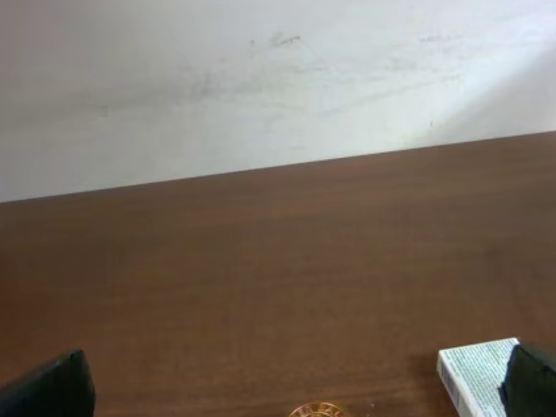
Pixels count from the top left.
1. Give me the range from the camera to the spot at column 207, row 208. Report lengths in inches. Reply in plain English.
Maybe 21.7 in.
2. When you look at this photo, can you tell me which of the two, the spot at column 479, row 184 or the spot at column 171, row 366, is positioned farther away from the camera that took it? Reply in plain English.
Probably the spot at column 479, row 184.
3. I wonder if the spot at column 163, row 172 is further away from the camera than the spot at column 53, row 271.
Yes
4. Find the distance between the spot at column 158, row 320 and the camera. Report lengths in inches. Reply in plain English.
14.8 in from the camera.
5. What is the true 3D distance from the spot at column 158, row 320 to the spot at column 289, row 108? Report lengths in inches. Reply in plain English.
Approximately 13.2 in.
